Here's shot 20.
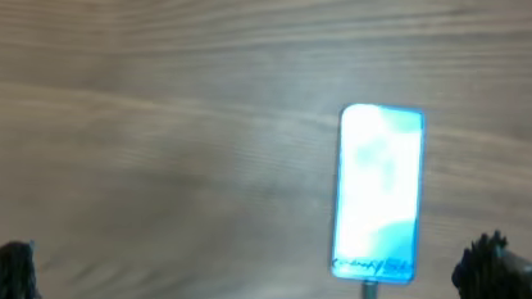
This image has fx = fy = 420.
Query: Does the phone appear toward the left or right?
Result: Right.
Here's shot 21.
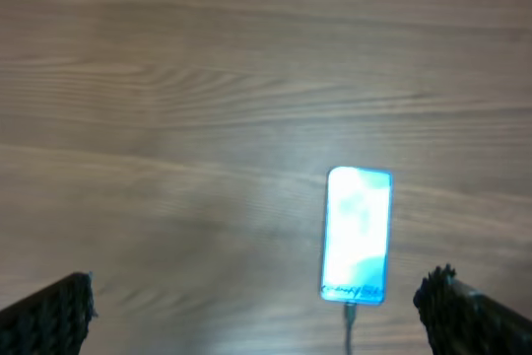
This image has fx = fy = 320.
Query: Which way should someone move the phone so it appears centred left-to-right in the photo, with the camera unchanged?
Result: Left.
